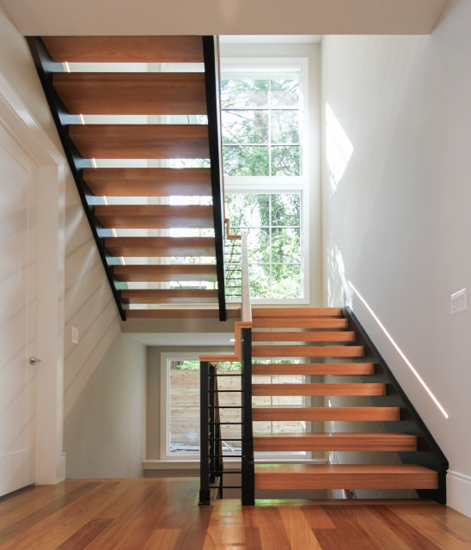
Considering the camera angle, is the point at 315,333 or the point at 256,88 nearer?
the point at 315,333

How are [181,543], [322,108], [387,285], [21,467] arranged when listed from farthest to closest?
[322,108] > [387,285] > [21,467] > [181,543]

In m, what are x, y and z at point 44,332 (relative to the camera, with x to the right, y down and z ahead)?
(-1.30, 0.39, 4.11)

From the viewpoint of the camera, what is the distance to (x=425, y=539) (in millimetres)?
2549

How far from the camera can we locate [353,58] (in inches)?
234

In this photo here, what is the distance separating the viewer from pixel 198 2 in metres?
3.31

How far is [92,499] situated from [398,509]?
1.67m

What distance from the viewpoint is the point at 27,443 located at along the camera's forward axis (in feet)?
12.9

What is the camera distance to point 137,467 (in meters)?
7.52

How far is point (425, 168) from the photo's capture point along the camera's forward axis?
373 cm

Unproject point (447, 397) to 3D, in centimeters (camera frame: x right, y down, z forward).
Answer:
(119, 69, 339)

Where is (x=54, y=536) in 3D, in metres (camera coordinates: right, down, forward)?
(-0.77, 1.12, 2.58)

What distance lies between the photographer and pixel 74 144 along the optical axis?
4574 millimetres

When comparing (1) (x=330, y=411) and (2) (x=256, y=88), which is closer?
(1) (x=330, y=411)

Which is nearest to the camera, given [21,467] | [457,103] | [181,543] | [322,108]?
[181,543]

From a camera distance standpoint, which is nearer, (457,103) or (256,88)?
(457,103)

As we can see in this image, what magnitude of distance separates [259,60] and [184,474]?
5.59 metres

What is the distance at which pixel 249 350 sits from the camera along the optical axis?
3576 millimetres

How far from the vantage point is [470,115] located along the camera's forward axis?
305cm

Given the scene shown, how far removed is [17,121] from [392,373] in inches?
122

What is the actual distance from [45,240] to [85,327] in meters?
1.01

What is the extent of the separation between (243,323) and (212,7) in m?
1.79

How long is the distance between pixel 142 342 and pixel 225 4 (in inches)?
197
